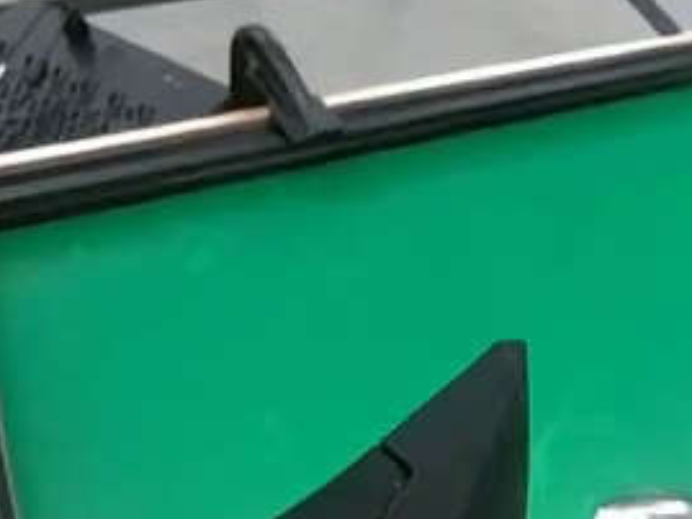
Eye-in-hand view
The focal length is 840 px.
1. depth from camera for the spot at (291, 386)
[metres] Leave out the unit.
0.332
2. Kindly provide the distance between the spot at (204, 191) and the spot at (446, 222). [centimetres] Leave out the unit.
10.8
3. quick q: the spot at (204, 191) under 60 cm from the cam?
Yes
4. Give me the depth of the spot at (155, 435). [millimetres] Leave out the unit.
319
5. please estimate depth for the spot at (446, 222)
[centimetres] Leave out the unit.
38.5
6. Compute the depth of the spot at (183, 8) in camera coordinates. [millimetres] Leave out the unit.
1781
